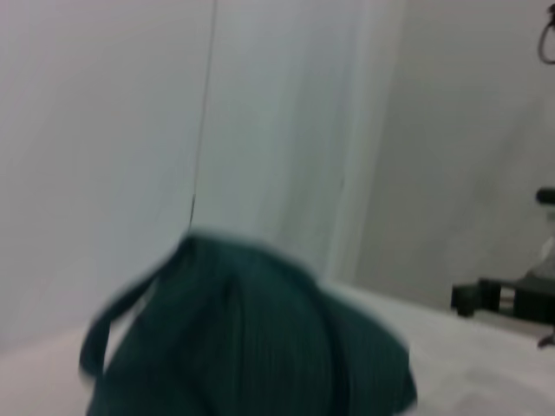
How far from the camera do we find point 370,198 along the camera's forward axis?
62.87 inches

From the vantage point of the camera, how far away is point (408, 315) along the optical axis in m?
0.821

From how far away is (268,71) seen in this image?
872 mm

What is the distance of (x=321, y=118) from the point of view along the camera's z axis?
3.708 feet

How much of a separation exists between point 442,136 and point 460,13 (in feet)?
1.104

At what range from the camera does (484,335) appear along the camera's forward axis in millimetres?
792

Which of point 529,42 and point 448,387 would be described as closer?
point 448,387

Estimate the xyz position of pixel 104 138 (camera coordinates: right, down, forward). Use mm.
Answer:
(-186, -81, 589)

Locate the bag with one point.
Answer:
(252, 339)

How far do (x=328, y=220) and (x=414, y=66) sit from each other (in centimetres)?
52.9

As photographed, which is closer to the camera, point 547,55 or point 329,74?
point 329,74

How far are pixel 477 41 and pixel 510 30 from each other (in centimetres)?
9.0

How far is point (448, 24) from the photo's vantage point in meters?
1.473

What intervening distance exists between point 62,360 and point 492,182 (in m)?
1.358

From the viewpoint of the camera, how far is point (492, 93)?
1501mm

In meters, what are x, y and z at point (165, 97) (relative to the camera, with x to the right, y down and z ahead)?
(-0.133, -0.142, 0.659)

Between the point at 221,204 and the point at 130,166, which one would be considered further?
the point at 221,204

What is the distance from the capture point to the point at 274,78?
0.898 m
